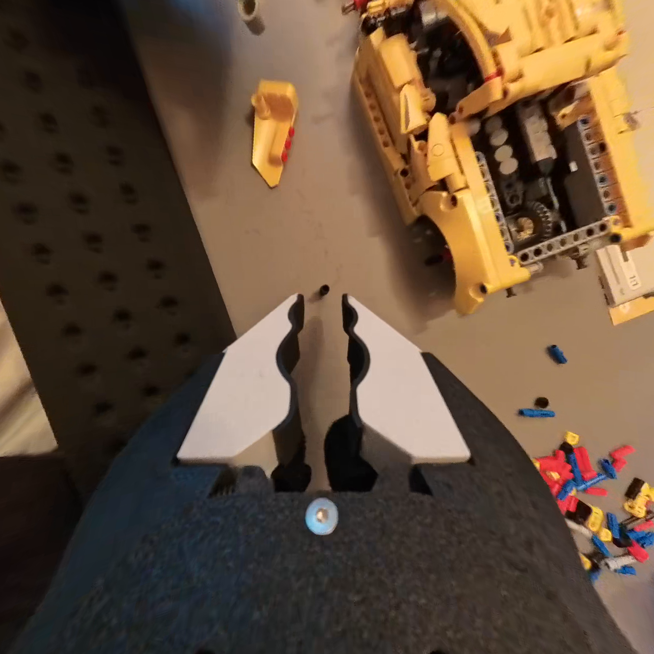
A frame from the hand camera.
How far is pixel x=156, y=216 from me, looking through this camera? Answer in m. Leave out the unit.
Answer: 0.153
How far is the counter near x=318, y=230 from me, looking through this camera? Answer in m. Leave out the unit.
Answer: 0.179
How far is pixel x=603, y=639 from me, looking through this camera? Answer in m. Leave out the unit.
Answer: 0.040
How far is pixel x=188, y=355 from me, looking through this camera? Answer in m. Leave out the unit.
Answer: 0.154
